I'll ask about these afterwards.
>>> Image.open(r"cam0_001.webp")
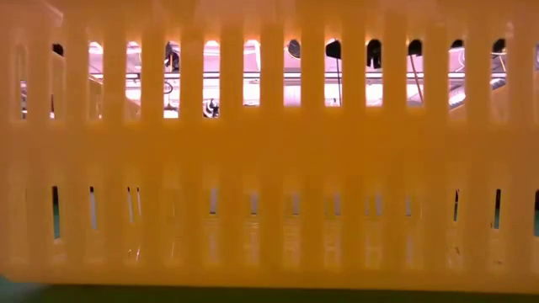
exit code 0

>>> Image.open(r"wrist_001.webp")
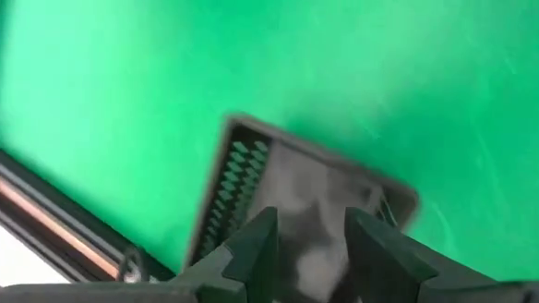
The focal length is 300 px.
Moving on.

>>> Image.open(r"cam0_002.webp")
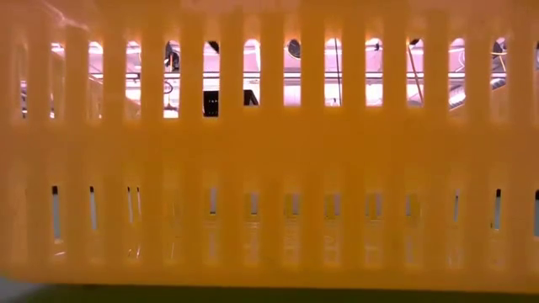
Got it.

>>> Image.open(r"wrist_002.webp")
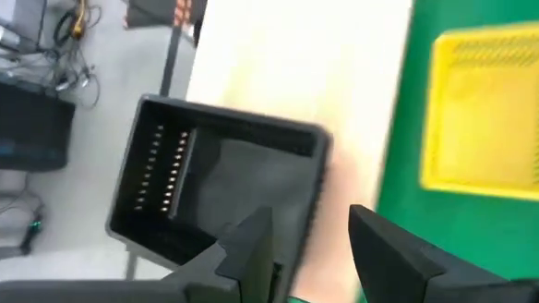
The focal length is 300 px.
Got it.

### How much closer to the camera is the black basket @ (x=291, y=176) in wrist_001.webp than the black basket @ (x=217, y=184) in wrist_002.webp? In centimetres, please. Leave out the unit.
6.9

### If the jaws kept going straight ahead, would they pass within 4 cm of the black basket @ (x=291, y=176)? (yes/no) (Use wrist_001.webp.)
Yes.

